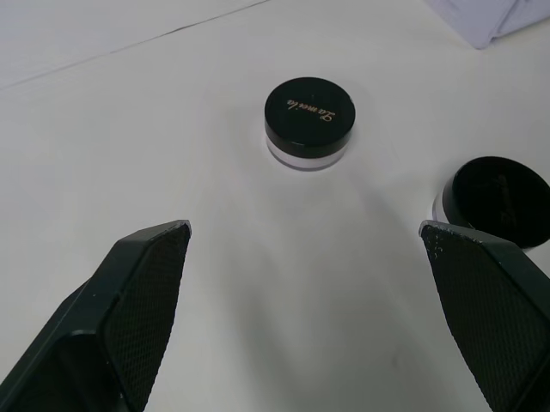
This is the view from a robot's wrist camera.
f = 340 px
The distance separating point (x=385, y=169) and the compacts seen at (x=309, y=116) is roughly 6 cm.
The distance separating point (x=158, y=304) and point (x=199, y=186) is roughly 13 cm.
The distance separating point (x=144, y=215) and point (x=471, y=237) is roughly 17 cm.
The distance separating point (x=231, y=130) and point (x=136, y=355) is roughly 17 cm.
